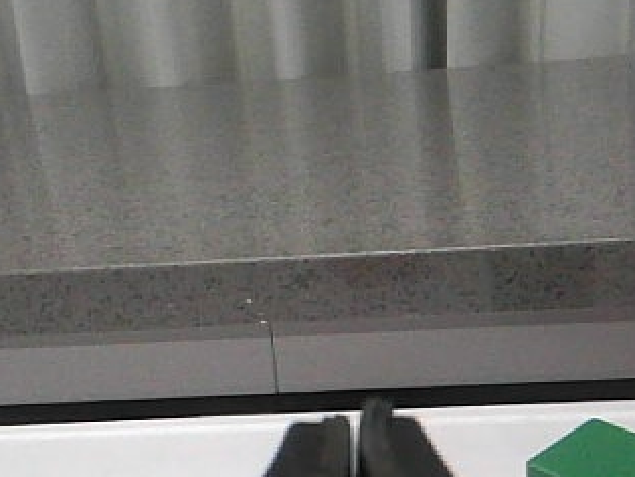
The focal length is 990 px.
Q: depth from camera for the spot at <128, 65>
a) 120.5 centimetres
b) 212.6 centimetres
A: a) 120.5 centimetres
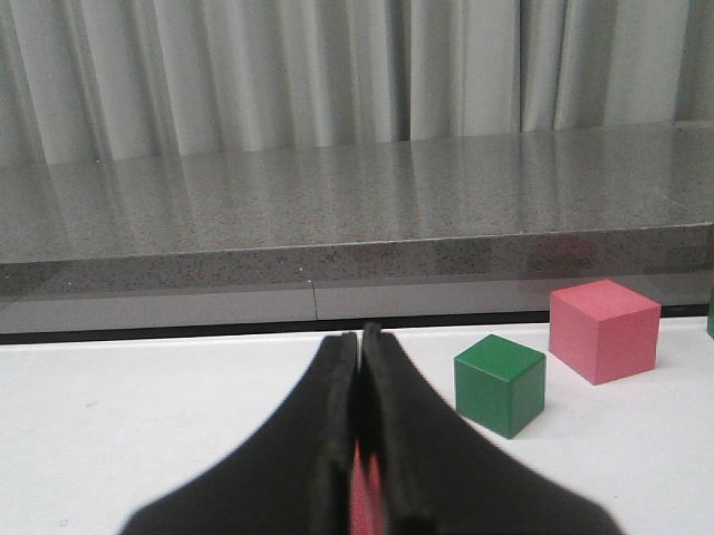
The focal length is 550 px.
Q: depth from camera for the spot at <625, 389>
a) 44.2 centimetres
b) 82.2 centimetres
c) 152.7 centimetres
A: a) 44.2 centimetres
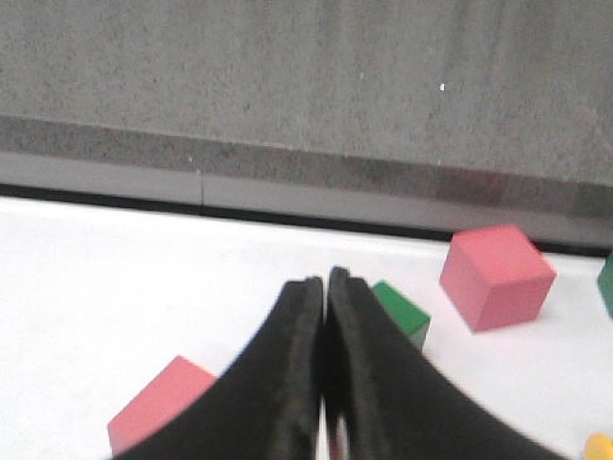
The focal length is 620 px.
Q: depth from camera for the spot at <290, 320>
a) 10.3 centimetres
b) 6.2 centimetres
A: a) 10.3 centimetres
